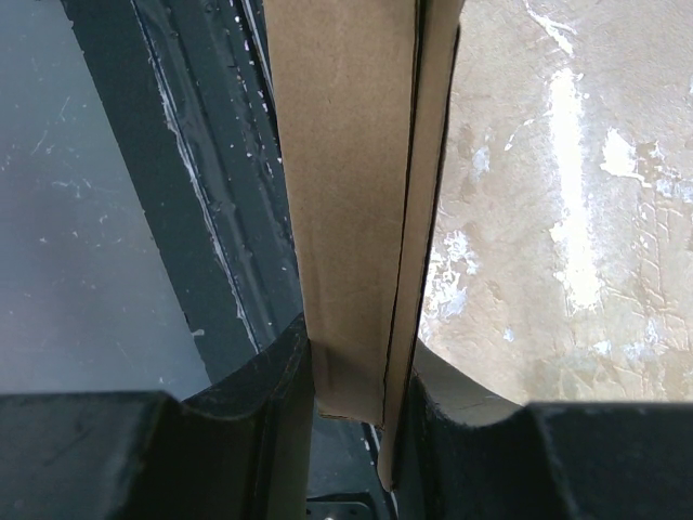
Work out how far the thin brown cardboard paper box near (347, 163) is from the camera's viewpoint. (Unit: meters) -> 0.077 m.
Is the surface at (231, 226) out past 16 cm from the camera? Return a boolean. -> True
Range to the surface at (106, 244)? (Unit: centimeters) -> 31.0 cm.
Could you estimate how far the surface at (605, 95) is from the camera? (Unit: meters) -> 0.210 m.
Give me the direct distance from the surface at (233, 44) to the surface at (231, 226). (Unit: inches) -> 4.3 in.
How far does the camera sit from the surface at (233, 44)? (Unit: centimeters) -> 24.4 cm.
